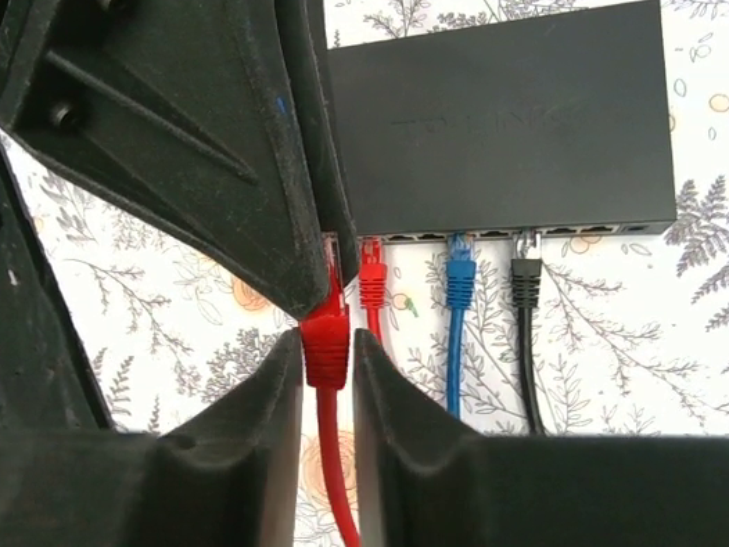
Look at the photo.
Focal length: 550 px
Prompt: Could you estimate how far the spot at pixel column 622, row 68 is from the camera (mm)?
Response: 239

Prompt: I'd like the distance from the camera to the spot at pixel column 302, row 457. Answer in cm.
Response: 27.3

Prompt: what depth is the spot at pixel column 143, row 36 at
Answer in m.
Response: 0.110

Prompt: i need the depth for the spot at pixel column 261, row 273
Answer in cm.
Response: 12.9

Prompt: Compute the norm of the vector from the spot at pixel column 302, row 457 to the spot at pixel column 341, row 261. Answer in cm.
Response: 16.6

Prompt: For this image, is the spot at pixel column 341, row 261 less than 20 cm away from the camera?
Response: yes

